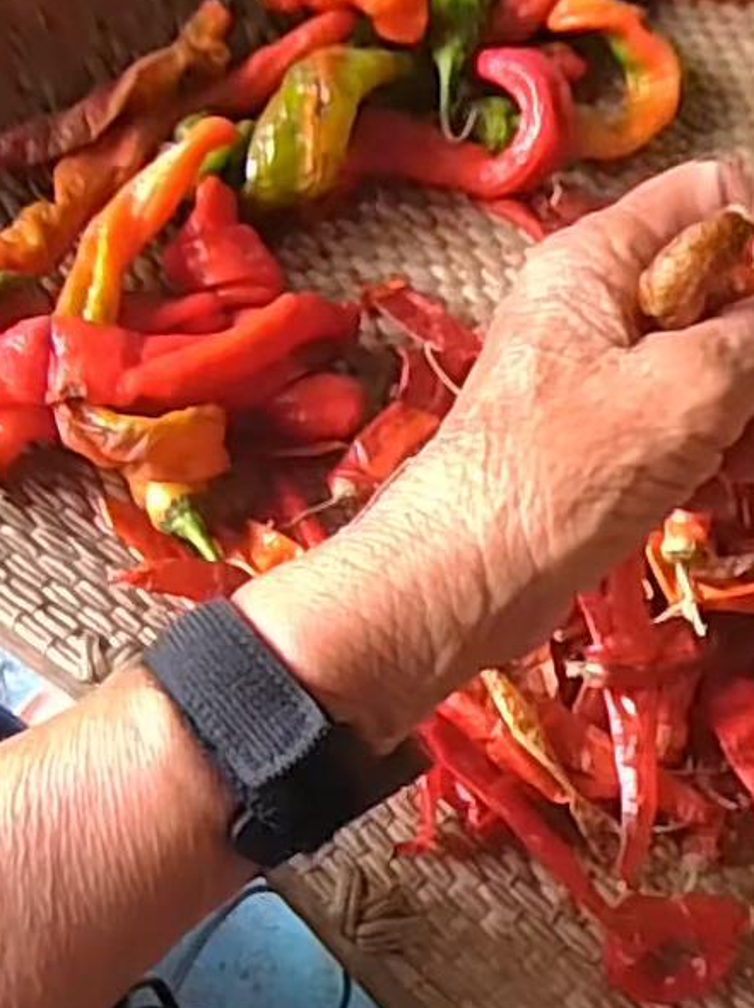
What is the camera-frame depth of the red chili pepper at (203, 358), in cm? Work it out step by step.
Edge pixels: (48, 366), (351, 335)
Physical size parallel to the image plane ≈ 11.2 cm
Size in pixels = √((351 - 48)² + (366 - 335)²) = 305 px
Focal length ≈ 1070 px
Distance from the camera = focal length × physical size / size in pixels = 1070 × 11.2 / 305 = 39.3 cm
